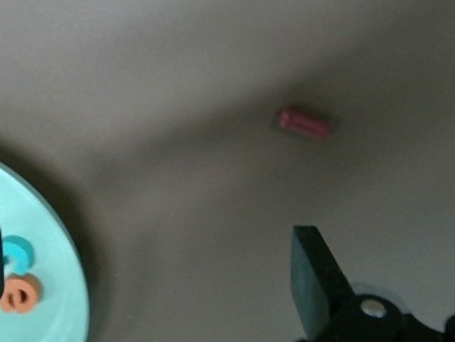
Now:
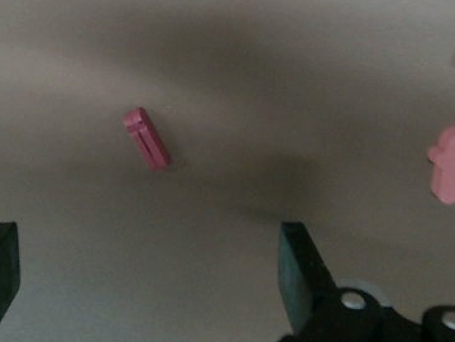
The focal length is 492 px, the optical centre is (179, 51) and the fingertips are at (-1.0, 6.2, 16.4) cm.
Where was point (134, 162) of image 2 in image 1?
[309, 144]
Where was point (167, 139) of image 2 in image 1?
[317, 113]
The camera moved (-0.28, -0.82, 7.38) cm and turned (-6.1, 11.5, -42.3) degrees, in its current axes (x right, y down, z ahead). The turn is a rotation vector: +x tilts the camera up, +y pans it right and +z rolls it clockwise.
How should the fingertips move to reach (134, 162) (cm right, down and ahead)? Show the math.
Match in image 1: (309, 144)
Lens distortion: small
With the camera's turn undone = (309, 144) rotated by (6.1, -11.5, 42.3) degrees = (140, 120)
Parallax in y = 120 - 162 = -42 px
Pixels from centre = 120 - 51 = 69 px
Depth = (focal length * move down - pixels from centre * move ahead) / parallax = (492 * (-0.82) - 69 * 7.38) / (-42) = (-403.44 - 509.22) / (-42) = -912.66 / (-42) = 21.7 cm
Right of the camera = (x - centre x) * depth / focal length = (134 - 179) * 21.7 / 492 = -2.0 cm
Down from the camera = (y - centre y) * depth / focal length = (162 - 51) * 21.7 / 492 = 4.9 cm
Offset = (right, down, depth) - fingertips = (-2.0, 4.9, 21.7) - (-1.0, 6.2, 16.4) = (-1.0, -1.3, 5.3) cm
If I closed now, would that point be between the fingertips? no
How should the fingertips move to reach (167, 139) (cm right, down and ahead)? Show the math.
Match in image 1: (317, 113)
Lens distortion: small
With the camera's turn undone = (317, 113) rotated by (6.1, -11.5, 42.3) degrees = (166, 103)
Parallax in y = 103 - 139 = -36 px
Pixels from centre = 103 - 51 = 52 px
Depth = (focal length * move down - pixels from centre * move ahead) / parallax = (492 * (-0.82) - 52 * 7.38) / (-36) = (-403.44 - 383.76) / (-36) = -787.2 / (-36) = 21.9 cm
Right of the camera = (x - centre x) * depth / focal length = (167 - 179) * 21.9 / 492 = -0.5 cm
Down from the camera = (y - centre y) * depth / focal length = (139 - 51) * 21.9 / 492 = 3.9 cm
Offset = (right, down, depth) - fingertips = (-0.5, 3.9, 21.9) - (-1.0, 6.2, 16.4) = (0.5, -2.3, 5.5) cm
If I closed now, would that point be between the fingertips? no
